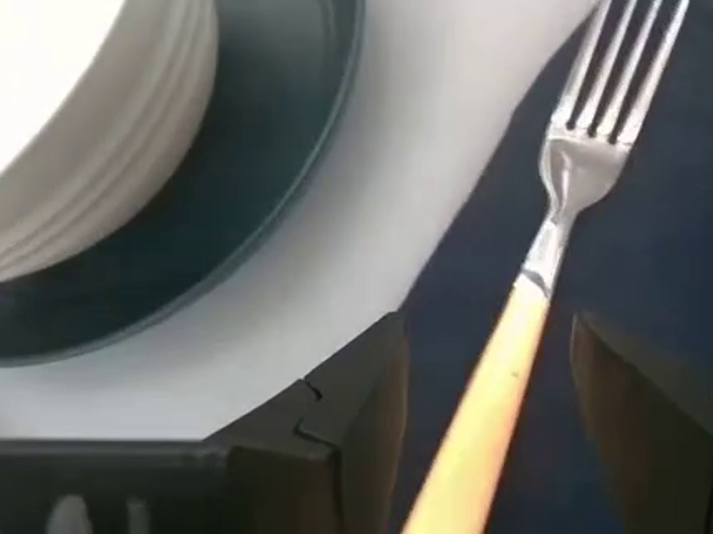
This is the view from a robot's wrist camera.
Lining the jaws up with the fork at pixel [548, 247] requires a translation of 1.9cm to the right and 0.1cm up.
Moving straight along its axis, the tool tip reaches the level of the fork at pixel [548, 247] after 4.2cm.
